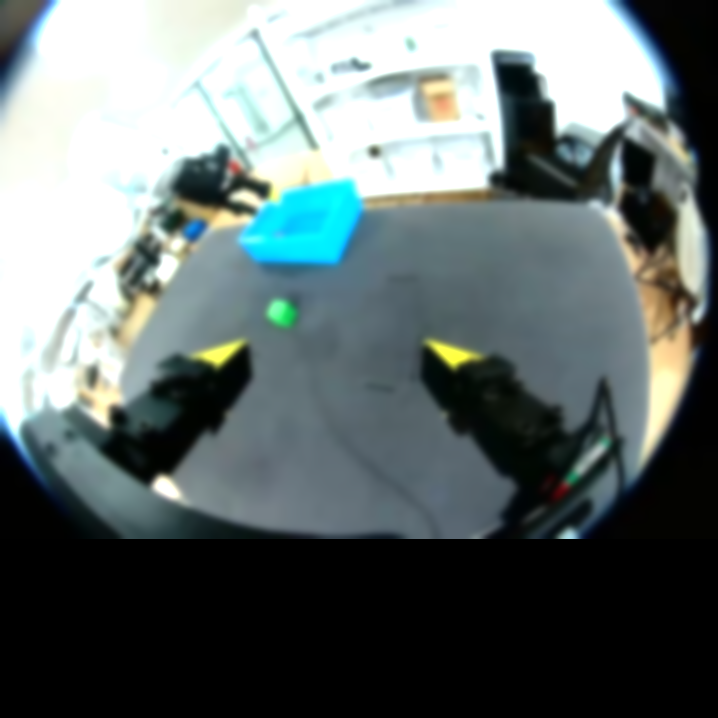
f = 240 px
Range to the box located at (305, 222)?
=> I'd estimate 54.9 cm.
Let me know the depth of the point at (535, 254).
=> Depth: 26.7 cm.
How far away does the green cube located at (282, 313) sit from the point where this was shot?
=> It's 34.7 cm away.
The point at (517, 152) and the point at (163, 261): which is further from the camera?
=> The point at (163, 261).
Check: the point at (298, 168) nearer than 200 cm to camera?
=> No.
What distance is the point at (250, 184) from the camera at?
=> About 35.4 cm from the camera.
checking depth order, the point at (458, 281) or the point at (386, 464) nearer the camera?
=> The point at (386, 464) sits closer.
